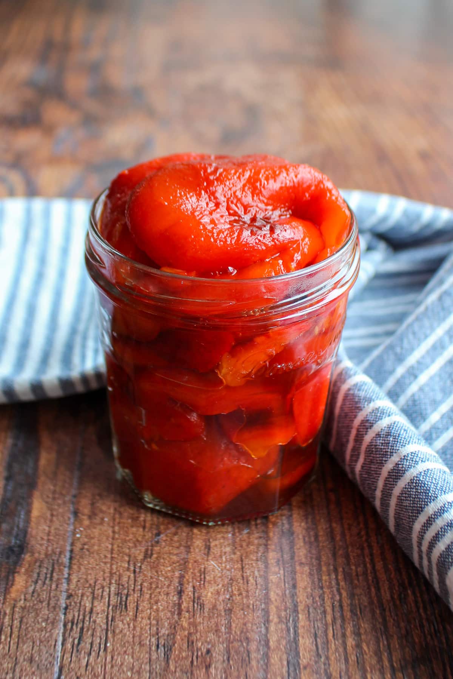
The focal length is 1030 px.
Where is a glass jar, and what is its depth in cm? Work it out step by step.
Location: (219, 379)
Opposite edges: (216, 278), (221, 520)
Size in pixels = sqrt((221 - 216)**2 + (520 - 278)**2) = 242 px
Actual size ~ 7.7 cm
Depth = focal length * actual size / size in pixels = 1030 * 7.7 / 242 = 32.8 cm
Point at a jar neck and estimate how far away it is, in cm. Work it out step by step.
Location: (220, 291)
Opposite edges: (90, 275), (346, 291)
Size in pixels = sqrt((346 - 90)**2 + (291 - 275)**2) = 256 px
Actual size ~ 7.7 cm
Depth = focal length * actual size / size in pixels = 1030 * 7.7 / 256 = 31.0 cm
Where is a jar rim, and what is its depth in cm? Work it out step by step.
Location: (223, 281)
Opposite edges: (90, 234), (339, 261)
Size in pixels = sqrt((339 - 90)**2 + (261 - 234)**2) = 250 px
Actual size ~ 7.6 cm
Depth = focal length * actual size / size in pixels = 1030 * 7.6 / 250 = 31.3 cm
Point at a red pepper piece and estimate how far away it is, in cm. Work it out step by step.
Location: (232, 212)
Opposite edges: (128, 220), (344, 203)
Size in pixels = sqrt((344 - 128)**2 + (220 - 203)**2) = 217 px
Actual size ~ 6.6 cm
Depth = focal length * actual size / size in pixels = 1030 * 6.6 / 217 = 31.3 cm
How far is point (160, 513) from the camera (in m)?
0.357
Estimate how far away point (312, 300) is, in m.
0.316
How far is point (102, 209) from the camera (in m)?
0.344
